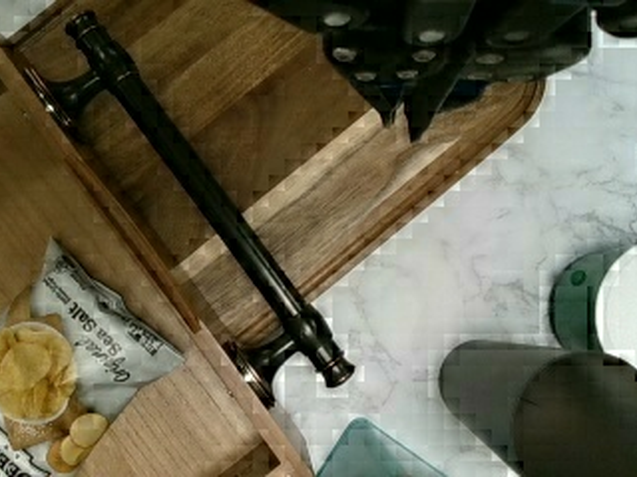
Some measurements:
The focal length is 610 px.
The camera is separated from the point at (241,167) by 48.6 cm.
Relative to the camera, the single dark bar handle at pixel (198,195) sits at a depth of 42.2 cm.
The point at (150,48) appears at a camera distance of 48.4 cm.
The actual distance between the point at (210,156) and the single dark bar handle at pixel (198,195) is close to 7.2 cm.
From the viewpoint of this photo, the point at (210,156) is 48.4 cm away.
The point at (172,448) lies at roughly 45.5 cm from the camera.
